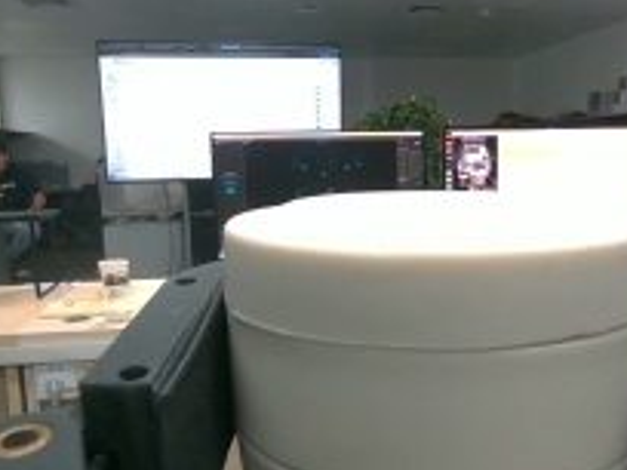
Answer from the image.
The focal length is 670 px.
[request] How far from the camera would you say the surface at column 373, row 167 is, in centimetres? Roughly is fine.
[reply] roughly 171 cm
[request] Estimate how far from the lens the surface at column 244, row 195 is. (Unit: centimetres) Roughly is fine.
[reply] roughly 170 cm
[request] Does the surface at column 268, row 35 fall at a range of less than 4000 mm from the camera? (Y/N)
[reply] N
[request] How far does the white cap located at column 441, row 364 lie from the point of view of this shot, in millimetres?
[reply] roughly 61 mm
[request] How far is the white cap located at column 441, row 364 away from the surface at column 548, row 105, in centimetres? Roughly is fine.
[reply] roughly 640 cm
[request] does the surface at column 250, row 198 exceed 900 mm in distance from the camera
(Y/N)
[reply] Y
